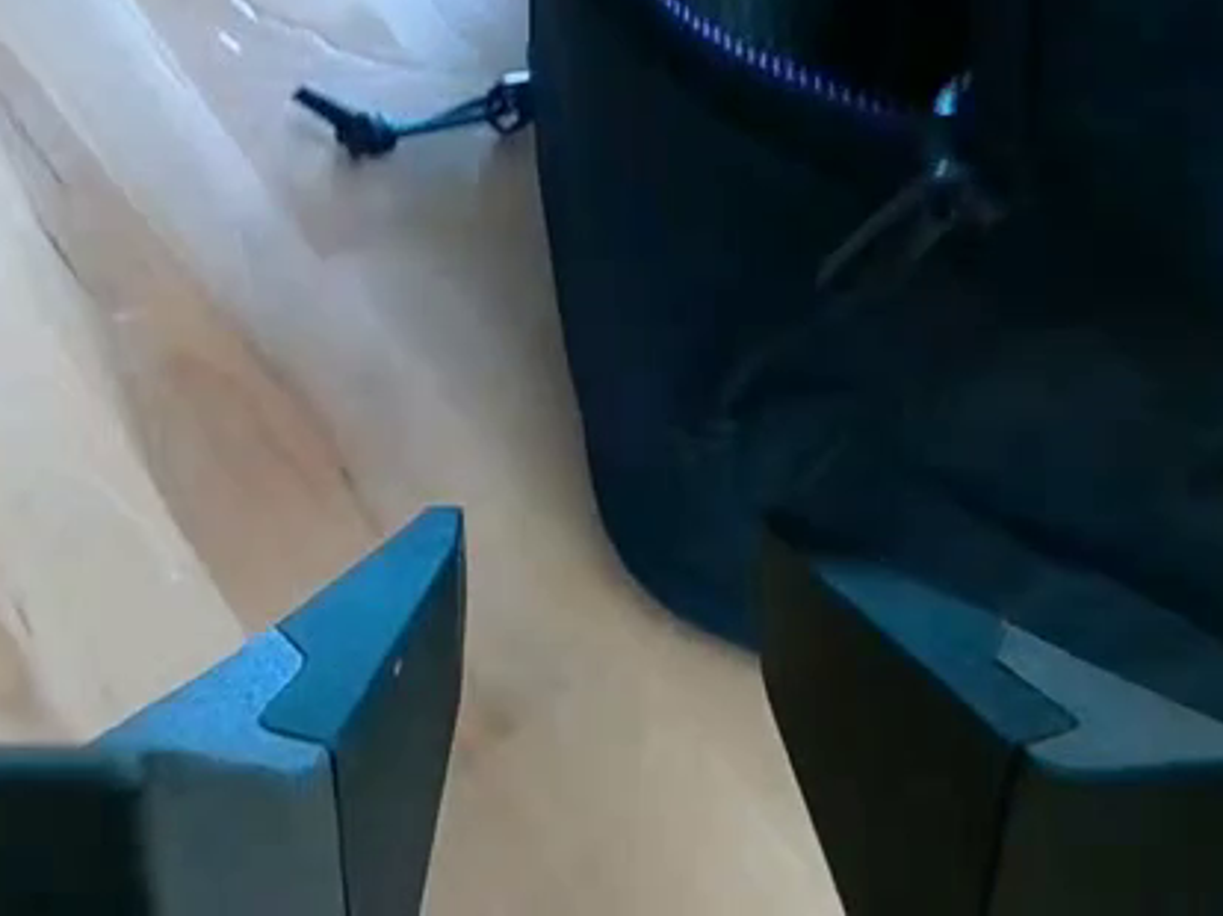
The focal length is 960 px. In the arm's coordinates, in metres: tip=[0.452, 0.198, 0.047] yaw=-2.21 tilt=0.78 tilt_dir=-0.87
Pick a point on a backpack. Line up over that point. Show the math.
Backpack: pixel (999, 208)
Going straight down, the gripper lands at: (509, 627)
Error right in the picture ≈ 0.028 m
Error up in the picture ≈ 0.027 m
Picture right, in the arm's axes = (cos(yaw), sin(yaw)) = (cos(-2.21), sin(-2.21)) = (-0.597, -0.803)
Picture up, in the arm's axes = (-sin(yaw), cos(yaw)) = (0.803, -0.597)
Move = error right × picture right + error up × picture up = 0.028 × (-0.597, -0.803) + 0.027 × (0.803, -0.597) = (0.005, -0.039) m
Goal = tip + move = (0.452, 0.198) + (0.005, -0.039) = (0.457, 0.159) m
Distance to move = √(0.005² + (-0.039)²) = 0.039 m
Lined up to begin with (within 0.02 m)? 0.039 ≥ 0.02, so no
